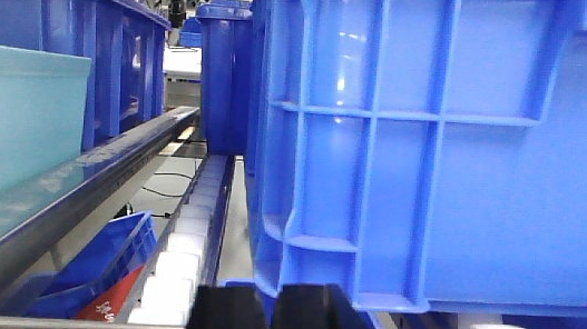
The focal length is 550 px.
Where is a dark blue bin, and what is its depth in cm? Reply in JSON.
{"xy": [226, 27], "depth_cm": 60.9}
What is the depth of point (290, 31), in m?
0.23
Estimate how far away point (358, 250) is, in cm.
23.9
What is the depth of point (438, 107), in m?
0.23
